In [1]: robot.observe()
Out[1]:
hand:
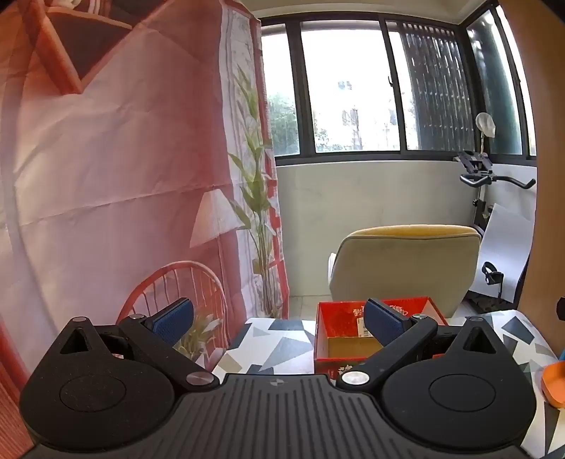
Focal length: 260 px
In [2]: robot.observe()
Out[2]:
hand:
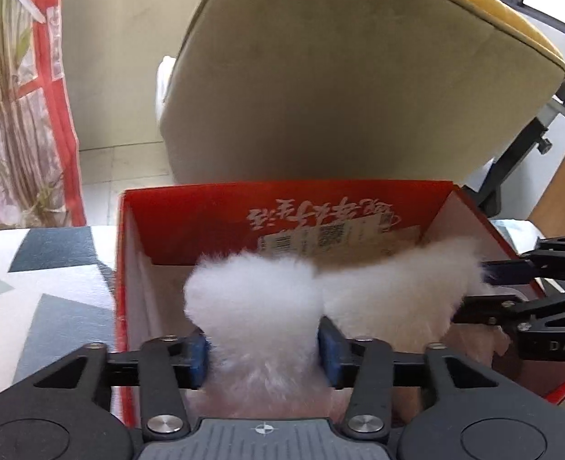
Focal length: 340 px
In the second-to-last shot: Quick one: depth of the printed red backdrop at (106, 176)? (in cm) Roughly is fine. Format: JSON {"value_cm": 36}
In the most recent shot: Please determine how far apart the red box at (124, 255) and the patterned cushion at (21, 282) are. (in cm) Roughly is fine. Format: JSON {"value_cm": 21}
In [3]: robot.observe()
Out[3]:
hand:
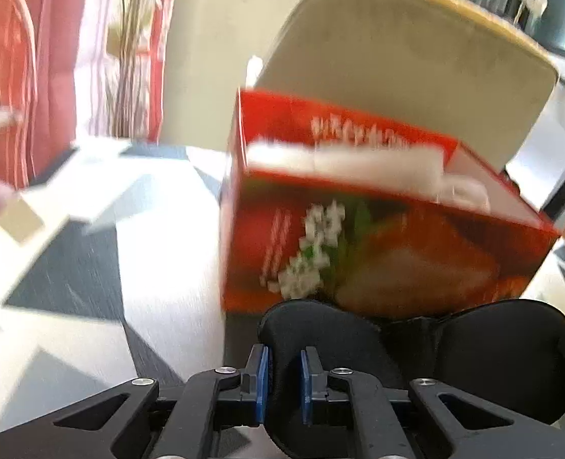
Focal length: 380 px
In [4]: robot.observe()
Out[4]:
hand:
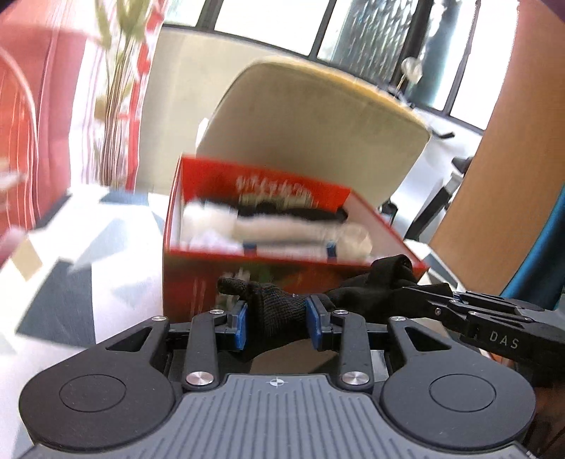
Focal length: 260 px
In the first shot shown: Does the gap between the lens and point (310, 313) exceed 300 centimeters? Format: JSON {"value": false}
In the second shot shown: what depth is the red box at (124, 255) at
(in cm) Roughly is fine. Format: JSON {"value_cm": 19}
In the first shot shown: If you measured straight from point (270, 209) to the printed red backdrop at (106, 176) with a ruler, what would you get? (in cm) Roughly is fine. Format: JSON {"value_cm": 74}
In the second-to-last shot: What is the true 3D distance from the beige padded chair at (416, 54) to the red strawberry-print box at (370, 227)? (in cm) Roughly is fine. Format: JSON {"value_cm": 31}
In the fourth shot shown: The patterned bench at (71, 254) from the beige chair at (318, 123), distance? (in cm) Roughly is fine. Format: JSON {"value_cm": 45}
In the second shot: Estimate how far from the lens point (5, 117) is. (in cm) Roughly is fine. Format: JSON {"value_cm": 35}
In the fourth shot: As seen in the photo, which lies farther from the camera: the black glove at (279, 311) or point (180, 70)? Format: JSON {"value": "point (180, 70)"}
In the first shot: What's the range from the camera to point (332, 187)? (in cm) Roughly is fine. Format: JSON {"value_cm": 184}
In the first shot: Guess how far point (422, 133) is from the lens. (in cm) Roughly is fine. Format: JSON {"value_cm": 176}
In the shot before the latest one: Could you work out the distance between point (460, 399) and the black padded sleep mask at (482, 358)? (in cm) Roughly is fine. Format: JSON {"value_cm": 14}
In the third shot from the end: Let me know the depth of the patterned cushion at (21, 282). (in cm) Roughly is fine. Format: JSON {"value_cm": 28}
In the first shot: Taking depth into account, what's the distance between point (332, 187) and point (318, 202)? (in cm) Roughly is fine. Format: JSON {"value_cm": 15}
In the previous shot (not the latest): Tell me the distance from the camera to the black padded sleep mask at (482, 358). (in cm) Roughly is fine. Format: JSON {"value_cm": 19}
